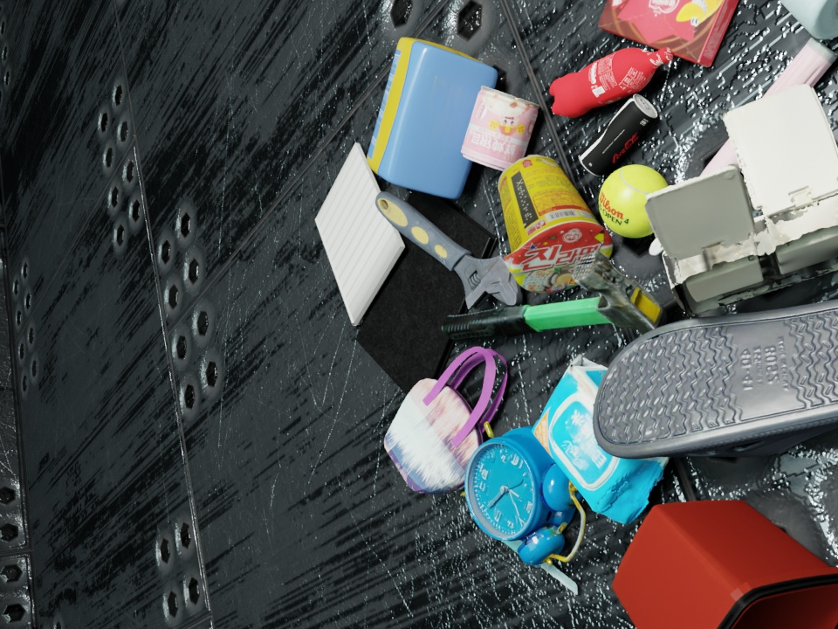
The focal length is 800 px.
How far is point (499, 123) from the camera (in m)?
0.82
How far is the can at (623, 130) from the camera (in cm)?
76.2
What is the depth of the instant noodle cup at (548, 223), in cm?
78.9
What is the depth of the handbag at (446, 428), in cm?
89.5
